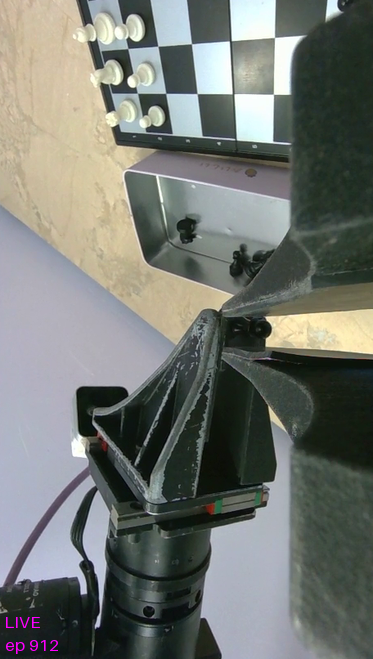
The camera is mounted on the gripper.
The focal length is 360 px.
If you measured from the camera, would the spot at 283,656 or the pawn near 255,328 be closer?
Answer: the pawn near 255,328
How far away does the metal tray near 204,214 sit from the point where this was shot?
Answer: 37.5 cm, roughly.
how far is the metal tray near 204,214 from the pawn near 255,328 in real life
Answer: Roughly 24.7 cm.
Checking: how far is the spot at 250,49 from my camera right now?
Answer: It's 23.5 cm away.
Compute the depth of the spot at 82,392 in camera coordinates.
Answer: The depth is 26.4 cm.
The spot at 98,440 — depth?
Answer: Roughly 22.3 cm.
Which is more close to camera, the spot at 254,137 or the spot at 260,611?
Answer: Pretty sure it's the spot at 254,137.
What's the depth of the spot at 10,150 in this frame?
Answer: The spot at 10,150 sits about 51.1 cm away.
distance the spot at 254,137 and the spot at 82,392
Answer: My estimate is 23.5 cm.
